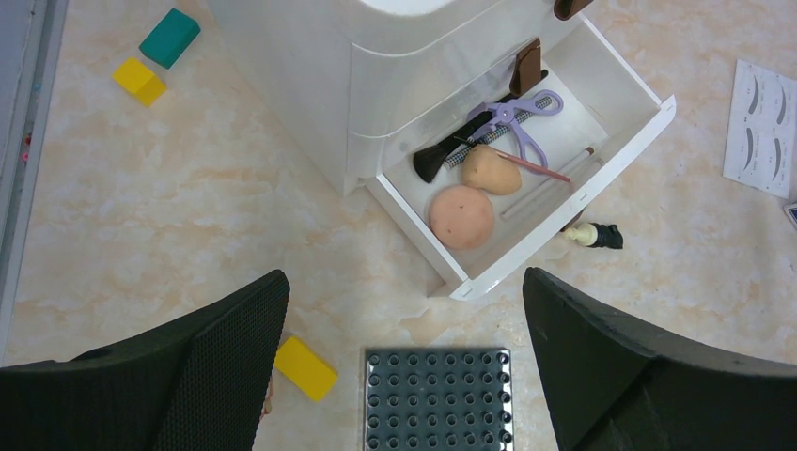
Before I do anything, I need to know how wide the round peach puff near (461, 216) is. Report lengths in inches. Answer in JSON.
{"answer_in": 2.3}

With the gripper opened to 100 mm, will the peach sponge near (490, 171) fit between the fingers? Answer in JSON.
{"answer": true}

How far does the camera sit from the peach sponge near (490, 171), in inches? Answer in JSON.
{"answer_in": 13.6}

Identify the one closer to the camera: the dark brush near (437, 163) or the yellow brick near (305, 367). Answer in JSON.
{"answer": "yellow brick"}

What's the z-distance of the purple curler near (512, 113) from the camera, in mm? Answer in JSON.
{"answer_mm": 375}

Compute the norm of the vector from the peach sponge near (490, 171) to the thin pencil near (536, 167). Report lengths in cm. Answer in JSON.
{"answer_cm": 6.0}

